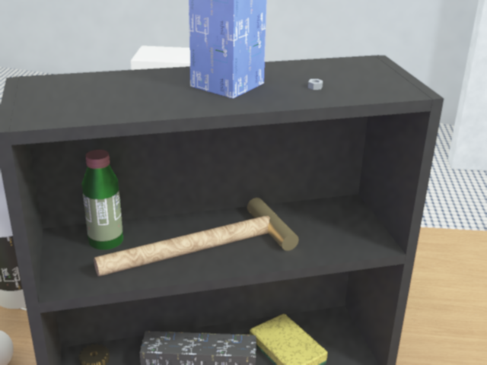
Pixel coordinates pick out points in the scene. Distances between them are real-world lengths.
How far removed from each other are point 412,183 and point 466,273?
0.502m

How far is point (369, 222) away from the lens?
97.9cm

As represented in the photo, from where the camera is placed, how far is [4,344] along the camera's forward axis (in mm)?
1012

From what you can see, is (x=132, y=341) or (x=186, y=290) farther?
(x=132, y=341)

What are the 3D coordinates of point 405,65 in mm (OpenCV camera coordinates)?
(941, -681, 3740)

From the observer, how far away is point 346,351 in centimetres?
106.4

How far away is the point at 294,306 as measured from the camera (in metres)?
1.138

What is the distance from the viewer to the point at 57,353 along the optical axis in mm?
982

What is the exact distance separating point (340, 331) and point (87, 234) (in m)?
0.469

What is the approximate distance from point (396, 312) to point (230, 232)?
10.90 inches

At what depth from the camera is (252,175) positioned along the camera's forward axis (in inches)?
38.90

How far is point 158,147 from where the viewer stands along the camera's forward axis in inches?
36.57

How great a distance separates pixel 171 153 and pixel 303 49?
3.065 meters

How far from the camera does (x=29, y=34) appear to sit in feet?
14.358

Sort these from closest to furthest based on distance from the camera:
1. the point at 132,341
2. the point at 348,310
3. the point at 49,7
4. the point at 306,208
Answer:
1. the point at 306,208
2. the point at 132,341
3. the point at 348,310
4. the point at 49,7

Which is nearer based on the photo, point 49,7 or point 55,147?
point 55,147

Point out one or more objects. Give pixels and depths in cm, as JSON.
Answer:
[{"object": "sponge", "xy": [288, 343], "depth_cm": 104.4}, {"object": "hammer", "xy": [202, 240], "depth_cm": 89.2}]

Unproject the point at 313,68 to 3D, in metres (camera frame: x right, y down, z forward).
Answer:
(0.097, -0.158, 0.888)
